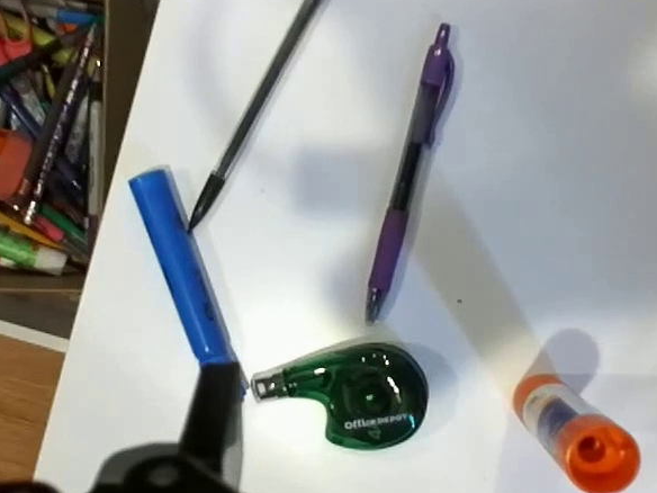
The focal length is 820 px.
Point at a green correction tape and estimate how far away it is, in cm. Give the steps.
Pixel: (361, 379)
Edges: (337, 346), (342, 446)
Apparent size = √((342 − 337)² + (446 − 346)²) = 100 px
Actual size ≈ 4.8 cm
Depth = focal length × actual size / apparent size = 820 × 4.8 / 100 = 39.4 cm
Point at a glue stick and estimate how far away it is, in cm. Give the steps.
Pixel: (591, 447)
Edges: (551, 456), (598, 410)
Apparent size = √((598 − 551)² + (456 − 410)²) = 66 px
Actual size ≈ 2.7 cm
Depth = focal length × actual size / apparent size = 820 × 2.7 / 66 = 33.5 cm
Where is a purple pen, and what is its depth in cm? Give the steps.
Pixel: (435, 81)
Edges: (372, 323), (449, 27)
Apparent size = √((449 − 372)² + (323 − 27)²) = 306 px
Actual size ≈ 14.6 cm
Depth = focal length × actual size / apparent size = 820 × 14.6 / 306 = 39.1 cm
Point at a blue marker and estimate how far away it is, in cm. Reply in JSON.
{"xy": [151, 185], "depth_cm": 39.3}
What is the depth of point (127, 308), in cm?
41.7
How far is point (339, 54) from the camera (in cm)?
40.1
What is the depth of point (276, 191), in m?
0.407
